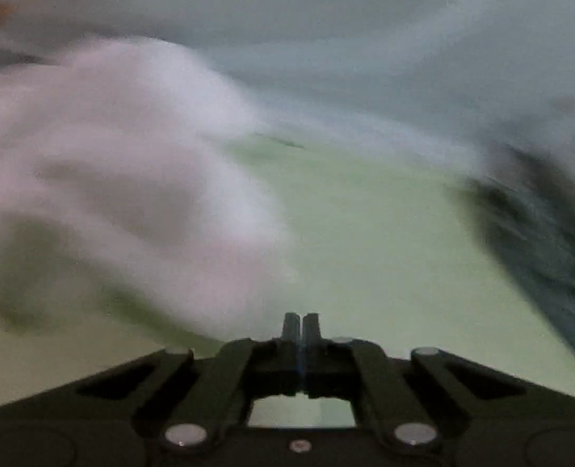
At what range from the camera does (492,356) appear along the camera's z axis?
291 mm

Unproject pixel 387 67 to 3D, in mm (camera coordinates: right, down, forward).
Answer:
(126, -210, 452)

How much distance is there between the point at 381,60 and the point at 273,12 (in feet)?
0.501

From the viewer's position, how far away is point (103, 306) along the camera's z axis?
23.5 cm

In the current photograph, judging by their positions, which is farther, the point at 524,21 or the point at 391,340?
the point at 524,21

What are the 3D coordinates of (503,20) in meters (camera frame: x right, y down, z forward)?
(0.281, -0.279, 0.399)

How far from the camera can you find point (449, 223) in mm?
430

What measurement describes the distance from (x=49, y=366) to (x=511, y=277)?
440mm

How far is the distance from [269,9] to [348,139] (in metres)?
0.199

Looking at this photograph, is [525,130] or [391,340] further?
[525,130]

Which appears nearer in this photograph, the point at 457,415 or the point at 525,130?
the point at 457,415

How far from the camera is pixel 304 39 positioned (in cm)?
40.3

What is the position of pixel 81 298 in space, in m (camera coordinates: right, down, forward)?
(-0.136, 0.043, 0.229)

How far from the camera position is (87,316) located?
0.227 meters

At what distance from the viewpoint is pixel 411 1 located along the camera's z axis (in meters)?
0.375

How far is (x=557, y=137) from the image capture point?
544mm

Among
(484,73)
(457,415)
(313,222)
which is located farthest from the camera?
(484,73)

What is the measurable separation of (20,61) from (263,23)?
293mm

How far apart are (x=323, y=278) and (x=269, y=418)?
0.447ft

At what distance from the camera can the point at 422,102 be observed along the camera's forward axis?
0.498 m

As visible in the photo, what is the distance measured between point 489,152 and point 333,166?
0.299 metres

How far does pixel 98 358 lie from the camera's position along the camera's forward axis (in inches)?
8.26

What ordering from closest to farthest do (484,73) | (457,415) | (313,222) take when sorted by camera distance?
(457,415)
(313,222)
(484,73)
